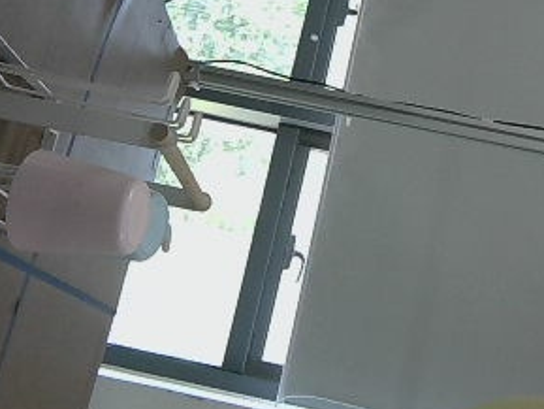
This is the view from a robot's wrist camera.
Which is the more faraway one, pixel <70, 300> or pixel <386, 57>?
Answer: Of the two, pixel <70, 300> and pixel <386, 57>, the farther is pixel <386, 57>.
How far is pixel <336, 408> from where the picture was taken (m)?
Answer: The distance between the lens and pixel <336, 408> is 2.44 m.
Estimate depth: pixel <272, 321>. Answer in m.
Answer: The distance from the camera to pixel <272, 321> is 2.69 m.
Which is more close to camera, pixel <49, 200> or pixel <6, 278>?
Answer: Measured from the camera, the closer of pixel <49, 200> and pixel <6, 278> is pixel <49, 200>.
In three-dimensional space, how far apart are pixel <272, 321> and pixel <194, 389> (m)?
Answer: From pixel <272, 321> to pixel <194, 389> it is 0.32 m.
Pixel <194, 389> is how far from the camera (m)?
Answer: From the lens, pixel <194, 389> is about 2.52 m away.
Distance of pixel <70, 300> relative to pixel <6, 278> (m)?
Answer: In the real scene, pixel <6, 278> and pixel <70, 300> are separated by 0.22 m, point to point.
